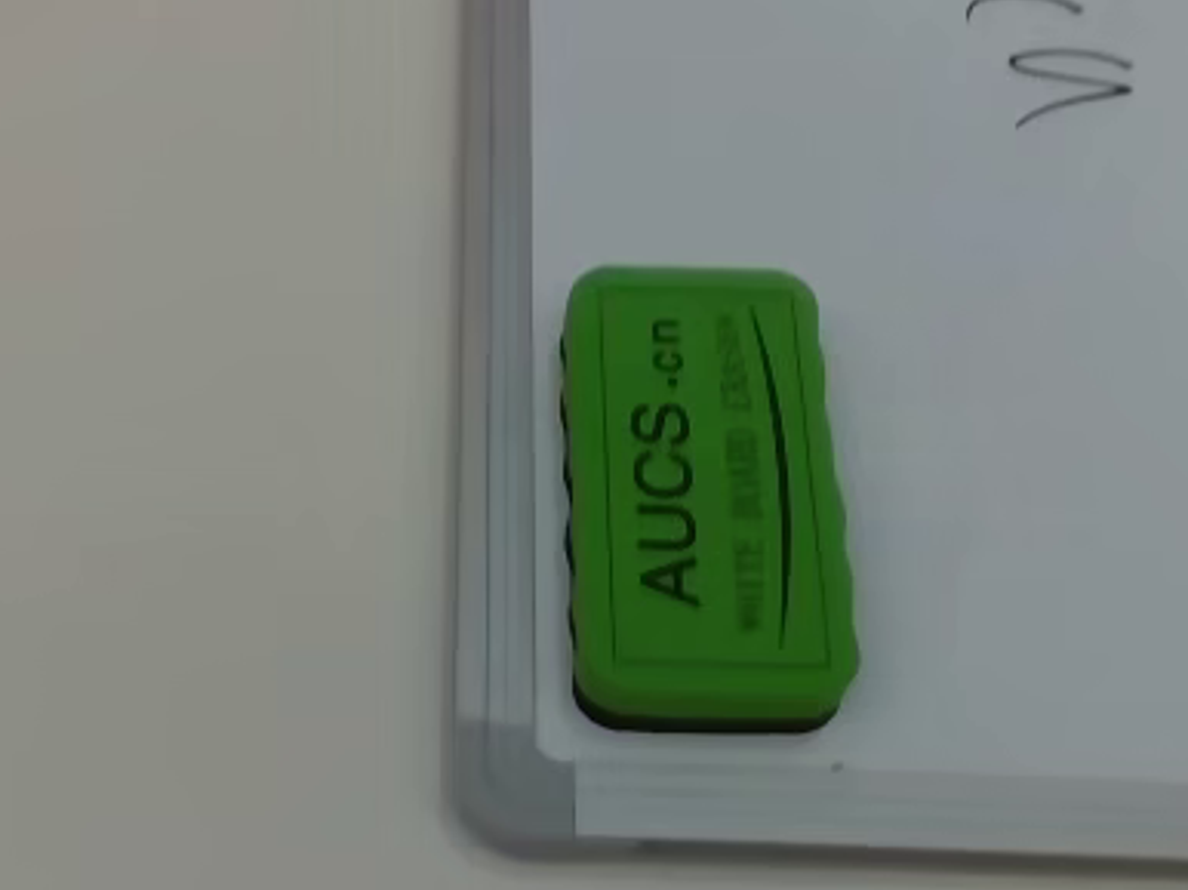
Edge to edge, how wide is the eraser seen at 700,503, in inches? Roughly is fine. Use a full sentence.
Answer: To fit around the eraser seen at 700,503, the fingers should spread 2 in.
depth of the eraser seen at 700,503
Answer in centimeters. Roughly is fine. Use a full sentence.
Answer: The eraser seen at 700,503 appears at a camera distance of 40 cm.
